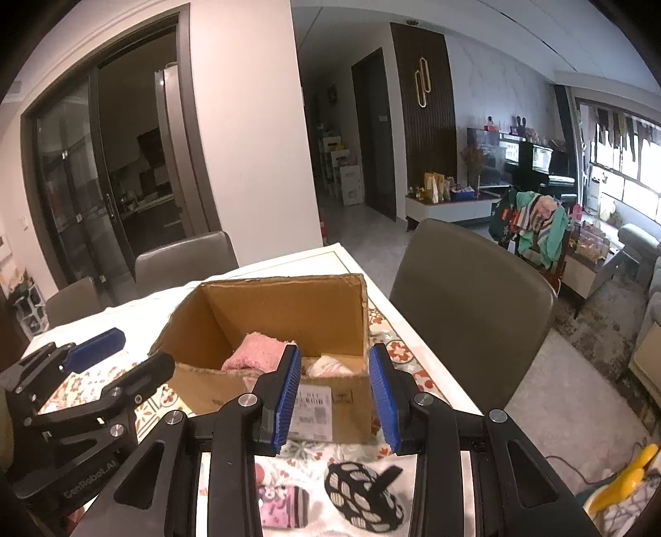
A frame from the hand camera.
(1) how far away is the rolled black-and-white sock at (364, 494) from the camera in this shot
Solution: Along the camera's viewing axis, the rolled black-and-white sock at (364, 494) is 5.9in out.
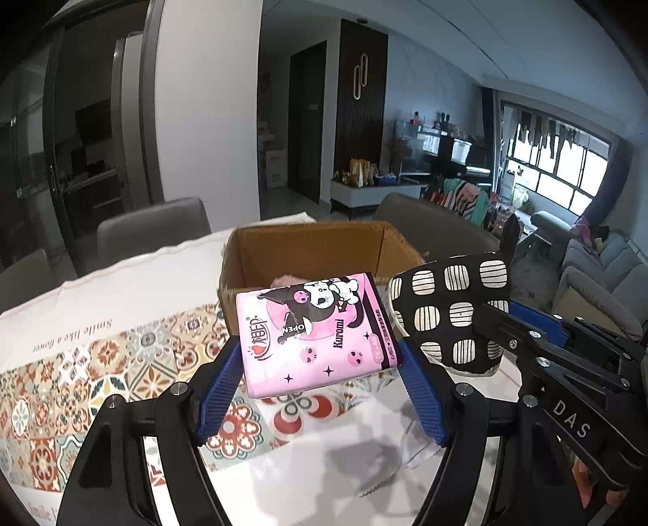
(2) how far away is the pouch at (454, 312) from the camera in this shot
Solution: Along the camera's viewing axis, the pouch at (454, 312) is 5.6in out.
